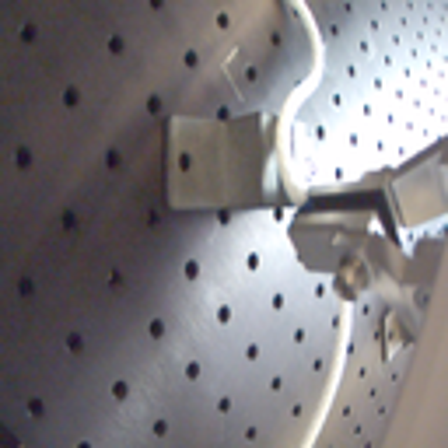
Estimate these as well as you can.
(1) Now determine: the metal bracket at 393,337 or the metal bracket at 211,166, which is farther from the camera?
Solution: metal bracket at 393,337
